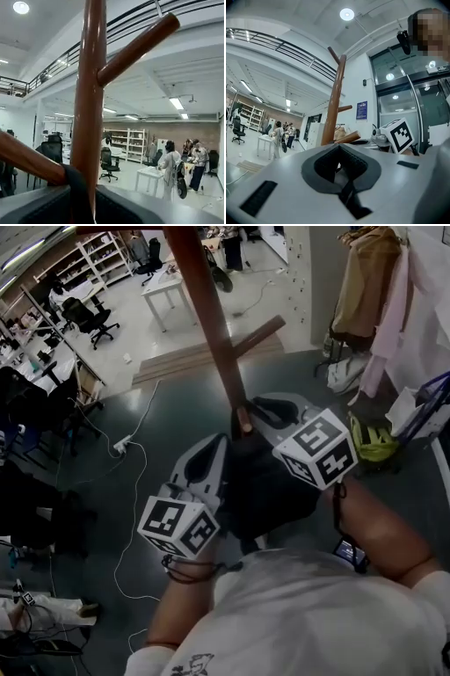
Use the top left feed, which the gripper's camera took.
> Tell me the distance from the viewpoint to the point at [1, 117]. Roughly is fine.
4.37 meters
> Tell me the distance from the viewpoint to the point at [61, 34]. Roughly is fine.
3.71 meters
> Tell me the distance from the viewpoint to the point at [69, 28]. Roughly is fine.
3.55 meters
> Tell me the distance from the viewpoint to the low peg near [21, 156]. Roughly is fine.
0.07 meters
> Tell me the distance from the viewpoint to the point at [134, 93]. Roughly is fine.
3.64 meters
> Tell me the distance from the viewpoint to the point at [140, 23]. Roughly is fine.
2.07 meters
